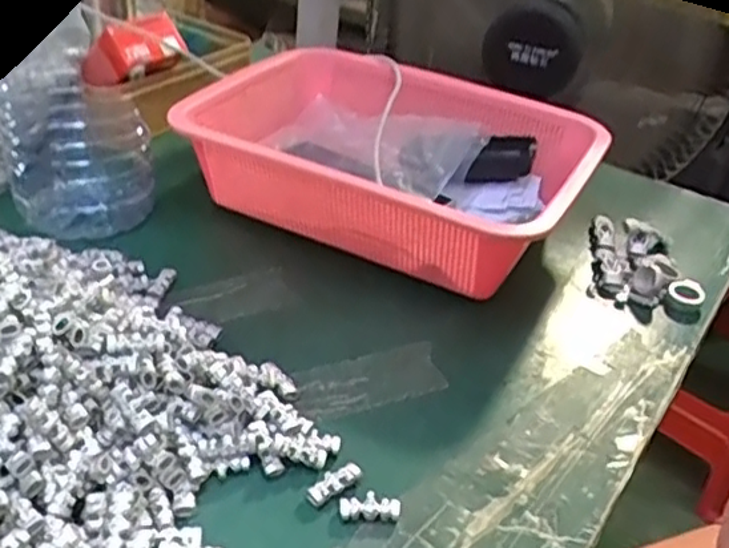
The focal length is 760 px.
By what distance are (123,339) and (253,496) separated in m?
0.11

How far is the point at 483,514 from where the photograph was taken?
39.2cm

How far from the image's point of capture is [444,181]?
0.58 meters

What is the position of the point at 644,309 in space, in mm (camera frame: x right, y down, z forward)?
(201, 25, 546)

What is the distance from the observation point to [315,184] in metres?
0.53

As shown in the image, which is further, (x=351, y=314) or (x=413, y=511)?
(x=351, y=314)

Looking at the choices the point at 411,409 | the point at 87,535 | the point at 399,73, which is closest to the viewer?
the point at 87,535

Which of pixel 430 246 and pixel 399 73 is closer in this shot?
pixel 430 246

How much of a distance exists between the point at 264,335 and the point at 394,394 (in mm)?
95

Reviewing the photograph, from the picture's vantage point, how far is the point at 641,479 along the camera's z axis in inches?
51.08

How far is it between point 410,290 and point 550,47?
0.30m

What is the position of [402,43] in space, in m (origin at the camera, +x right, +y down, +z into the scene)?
(0.051, -0.312, 1.029)

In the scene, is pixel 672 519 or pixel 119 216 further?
pixel 672 519

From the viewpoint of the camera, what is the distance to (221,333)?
481 mm

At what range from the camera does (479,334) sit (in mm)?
514

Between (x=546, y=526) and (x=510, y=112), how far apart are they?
36.7 centimetres

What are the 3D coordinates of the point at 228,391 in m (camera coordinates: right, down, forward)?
(-0.073, 0.063, 0.410)

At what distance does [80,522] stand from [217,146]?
11.18 inches

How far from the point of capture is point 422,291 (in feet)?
1.79

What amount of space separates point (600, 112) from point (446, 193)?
62.6 centimetres

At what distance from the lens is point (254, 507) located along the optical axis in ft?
1.25

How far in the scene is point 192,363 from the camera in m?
0.41

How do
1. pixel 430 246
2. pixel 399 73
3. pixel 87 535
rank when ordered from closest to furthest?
pixel 87 535
pixel 430 246
pixel 399 73
